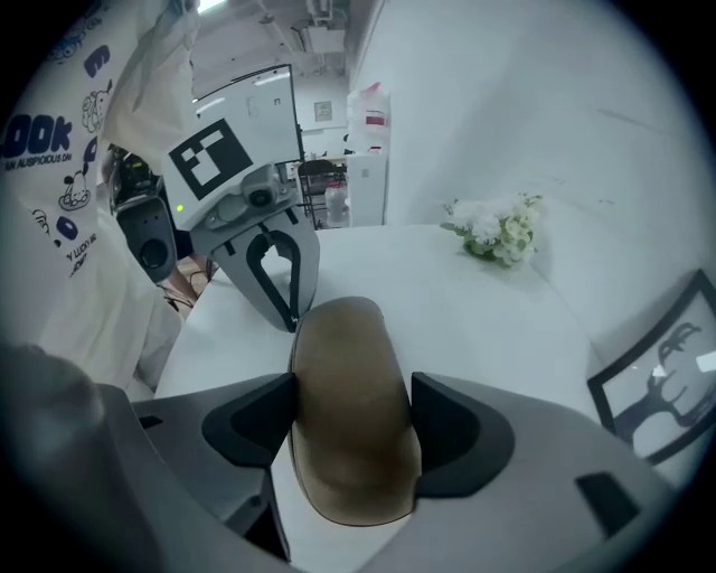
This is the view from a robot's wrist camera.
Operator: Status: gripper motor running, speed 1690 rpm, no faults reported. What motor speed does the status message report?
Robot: 1690 rpm
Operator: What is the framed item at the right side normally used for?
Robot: displaying a picture
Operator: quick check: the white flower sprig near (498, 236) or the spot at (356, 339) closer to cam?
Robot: the spot at (356, 339)
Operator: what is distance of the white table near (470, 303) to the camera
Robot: 20 centimeters
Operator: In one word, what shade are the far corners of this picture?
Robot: Black
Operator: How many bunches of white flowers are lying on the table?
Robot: one
